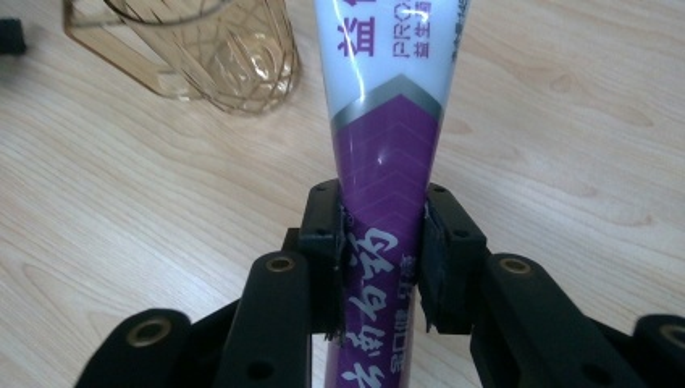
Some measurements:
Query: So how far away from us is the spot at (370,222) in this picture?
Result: In this image, the depth of the spot at (370,222) is roughly 0.086m.
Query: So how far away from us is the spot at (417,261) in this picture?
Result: In this image, the depth of the spot at (417,261) is roughly 0.093m.
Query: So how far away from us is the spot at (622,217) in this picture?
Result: In this image, the depth of the spot at (622,217) is roughly 0.208m.
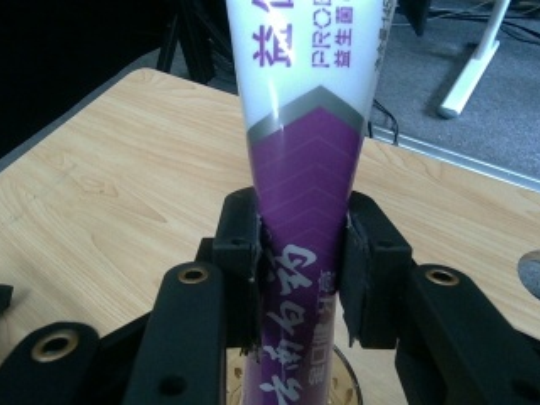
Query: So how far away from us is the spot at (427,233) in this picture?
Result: In this image, the depth of the spot at (427,233) is roughly 0.327m.
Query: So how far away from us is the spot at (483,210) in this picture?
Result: In this image, the depth of the spot at (483,210) is roughly 0.337m.
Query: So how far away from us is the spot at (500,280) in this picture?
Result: In this image, the depth of the spot at (500,280) is roughly 0.295m.
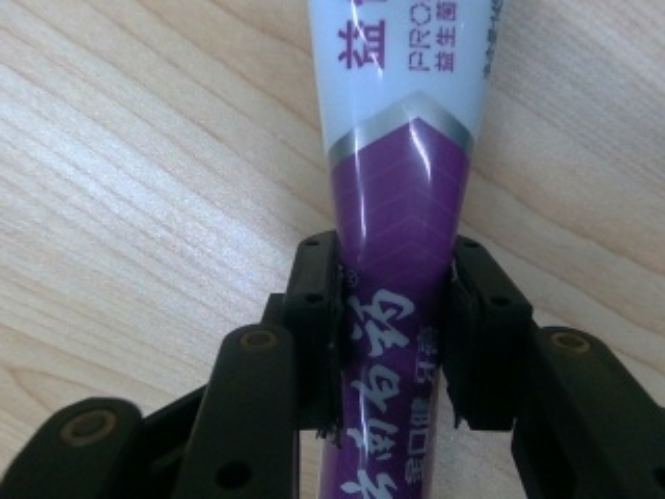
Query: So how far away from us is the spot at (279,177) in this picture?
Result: In this image, the depth of the spot at (279,177) is roughly 0.112m.
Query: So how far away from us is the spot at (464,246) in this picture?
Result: In this image, the depth of the spot at (464,246) is roughly 0.107m.
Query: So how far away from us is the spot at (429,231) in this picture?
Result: In this image, the depth of the spot at (429,231) is roughly 0.079m.
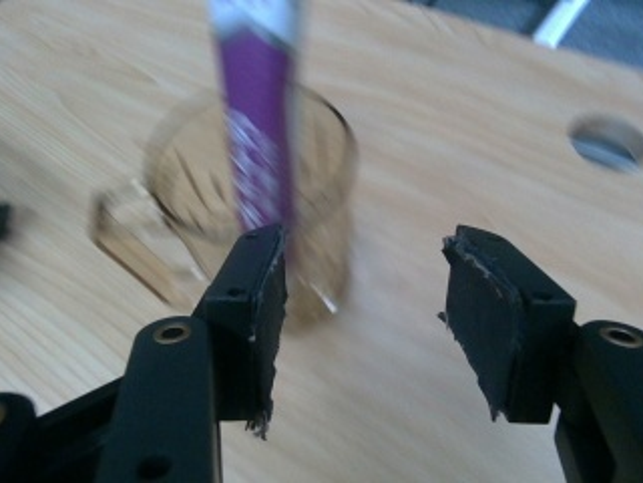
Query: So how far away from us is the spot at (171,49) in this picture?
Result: In this image, the depth of the spot at (171,49) is roughly 0.371m.
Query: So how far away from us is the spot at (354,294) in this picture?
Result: In this image, the depth of the spot at (354,294) is roughly 0.238m.
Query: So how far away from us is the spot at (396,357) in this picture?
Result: In this image, the depth of the spot at (396,357) is roughly 0.218m.
